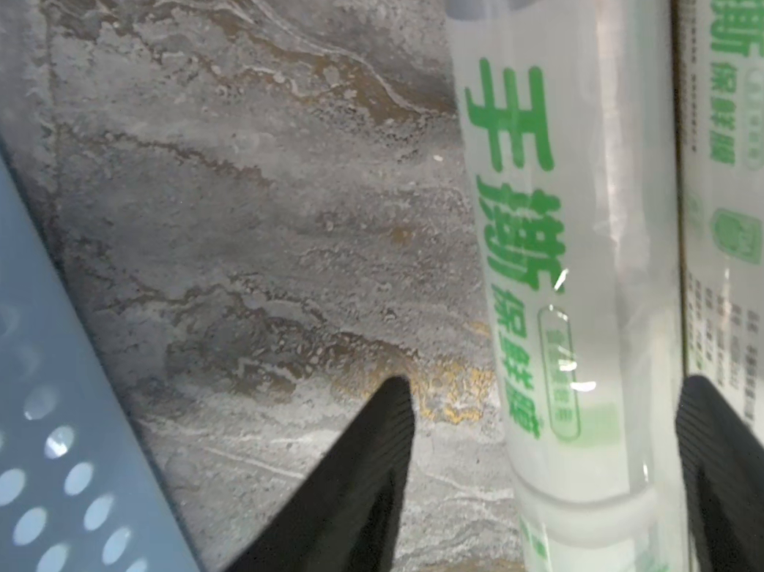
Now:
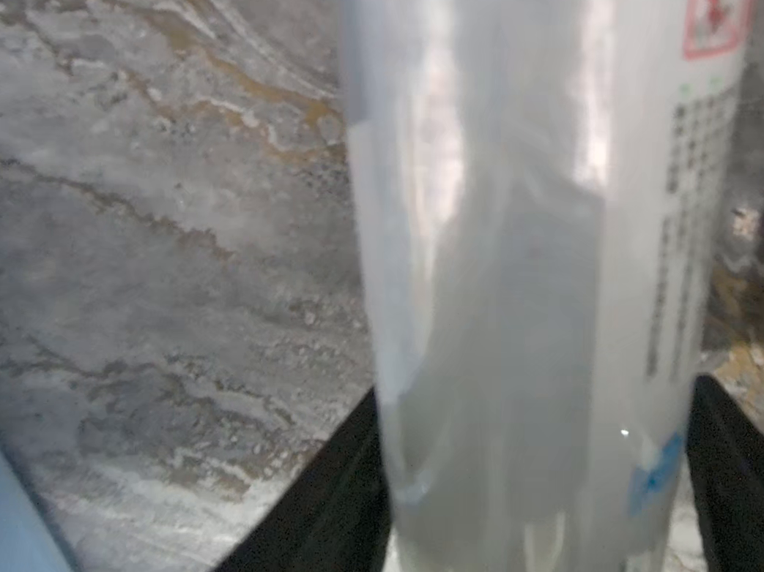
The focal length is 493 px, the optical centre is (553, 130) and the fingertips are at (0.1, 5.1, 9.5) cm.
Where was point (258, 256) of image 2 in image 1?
[290, 181]
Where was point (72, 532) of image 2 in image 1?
[161, 454]
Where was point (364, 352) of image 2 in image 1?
[371, 246]
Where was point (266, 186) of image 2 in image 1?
[293, 125]
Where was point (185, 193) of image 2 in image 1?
[238, 140]
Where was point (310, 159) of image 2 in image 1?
[321, 100]
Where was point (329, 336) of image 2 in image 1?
[345, 239]
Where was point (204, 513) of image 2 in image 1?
[262, 418]
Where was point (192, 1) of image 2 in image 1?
[238, 0]
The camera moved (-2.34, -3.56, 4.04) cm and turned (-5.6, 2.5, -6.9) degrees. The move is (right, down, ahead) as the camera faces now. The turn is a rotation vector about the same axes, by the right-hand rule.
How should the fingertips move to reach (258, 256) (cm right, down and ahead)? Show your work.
Match in image 1: (290, 181)
Lens distortion: small
Corrected for the turn = (290, 181) rotated by (5.6, -2.5, 6.9) degrees = (261, 99)
Parallax in y = 99 - 256 = -157 px
Pixels from centre = 99 - 130 = -31 px
Depth = (focal length * move down - pixels from centre * move ahead) / parallax = (493 * (-3.56) - (-31) * 4.04) / (-157) = (-1755.08 - (-125.24)) / (-157) = -1629.84 / (-157) = 10.4 cm
Right of the camera ≈ -6.2 cm
Down from the camera ≈ 2.5 cm
Offset = (right, down, depth) - fingertips = (-6.2, 2.5, 10.4) - (0.1, 5.1, 9.5) = (-6.3, -2.6, 0.9) cm
Is that point where the fingertips would close? no
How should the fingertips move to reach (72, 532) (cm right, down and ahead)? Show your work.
Match in image 1: (161, 454)
Lens distortion: small
Corrected for the turn = (161, 454) rotated by (5.6, -2.5, 6.9) degrees = (114, 351)
Parallax in y = 351 - 532 = -181 px
Pixels from centre = 351 - 130 = 221 px
Depth = (focal length * move down - pixels from centre * move ahead) / parallax = (493 * (-3.56) - 221 * 4.04) / (-181) = (-1755.08 - 892.84) / (-181) = -2647.92 / (-181) = 14.6 cm
Right of the camera ≈ -14.3 cm
Down from the camera ≈ 11.2 cm
Offset = (right, down, depth) - fingertips = (-14.3, 11.2, 14.6) - (0.1, 5.1, 9.5) = (-14.4, 6.1, 5.1) cm
Is that point where the fingertips would close? no
